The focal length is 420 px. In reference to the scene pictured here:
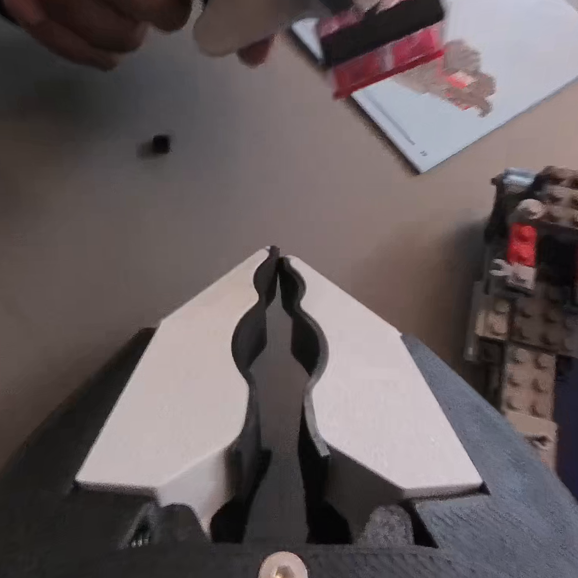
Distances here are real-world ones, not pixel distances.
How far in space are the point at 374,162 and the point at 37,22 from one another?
149mm

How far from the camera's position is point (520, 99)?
0.201 meters

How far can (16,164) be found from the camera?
7.86 inches

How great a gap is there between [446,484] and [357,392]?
0.022 metres

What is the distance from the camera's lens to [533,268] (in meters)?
0.155

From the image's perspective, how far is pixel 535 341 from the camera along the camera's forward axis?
0.145 metres

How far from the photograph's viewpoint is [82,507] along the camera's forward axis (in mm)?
61

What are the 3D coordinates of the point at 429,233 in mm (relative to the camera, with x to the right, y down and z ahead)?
(61, -24, 181)

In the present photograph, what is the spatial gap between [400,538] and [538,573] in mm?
18

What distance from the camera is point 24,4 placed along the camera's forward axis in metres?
0.157

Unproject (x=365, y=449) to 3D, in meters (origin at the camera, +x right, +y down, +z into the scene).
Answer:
(0.013, 0.027, 0.070)

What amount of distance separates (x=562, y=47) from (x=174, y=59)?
0.197 m

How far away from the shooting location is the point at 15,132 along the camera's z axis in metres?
0.206

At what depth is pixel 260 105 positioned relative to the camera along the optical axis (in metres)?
0.207

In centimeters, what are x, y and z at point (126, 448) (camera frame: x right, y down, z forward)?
(-2.7, 2.7, 6.9)

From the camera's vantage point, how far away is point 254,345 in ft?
0.349
